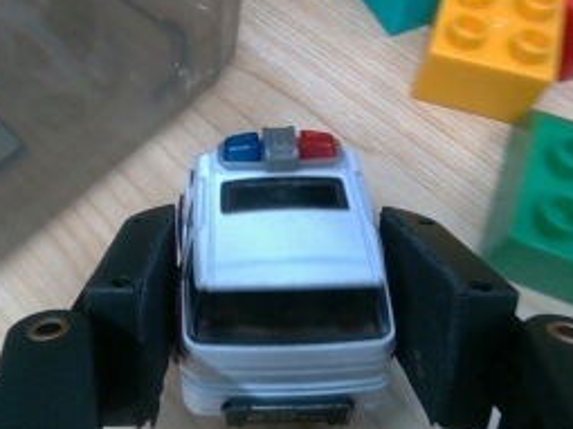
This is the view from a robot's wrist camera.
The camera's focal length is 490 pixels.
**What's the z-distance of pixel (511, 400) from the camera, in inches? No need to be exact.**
3 inches.

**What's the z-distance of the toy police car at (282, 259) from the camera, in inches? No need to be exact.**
3 inches.

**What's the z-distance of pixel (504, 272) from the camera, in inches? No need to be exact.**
5 inches.

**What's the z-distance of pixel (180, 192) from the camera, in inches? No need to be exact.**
5 inches.

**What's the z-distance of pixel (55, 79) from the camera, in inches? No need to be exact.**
6 inches.

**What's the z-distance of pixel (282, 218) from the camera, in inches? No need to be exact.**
3 inches.

